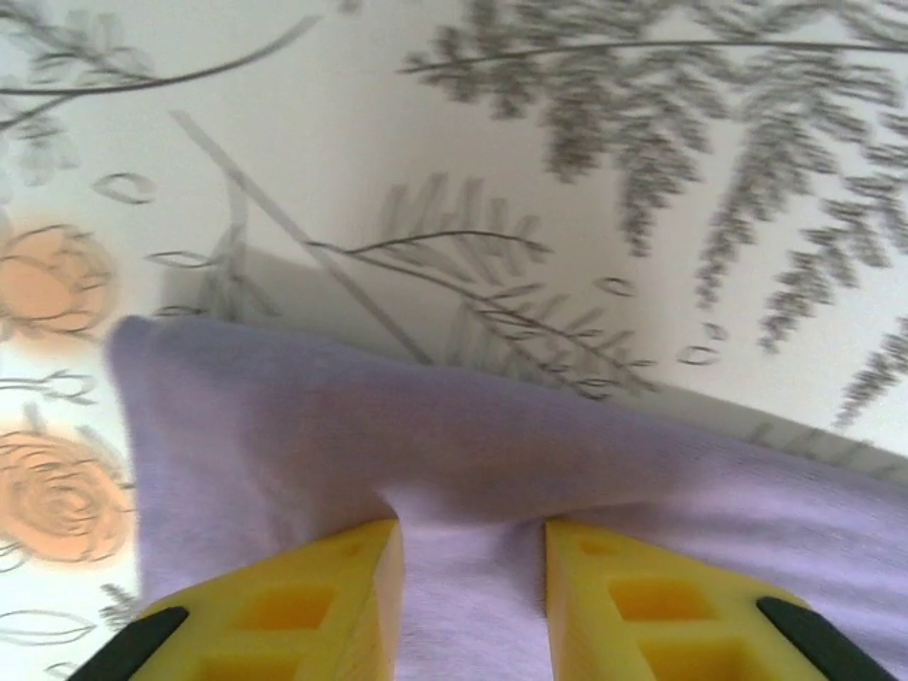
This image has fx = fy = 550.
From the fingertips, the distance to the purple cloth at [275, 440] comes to 3.7 cm.
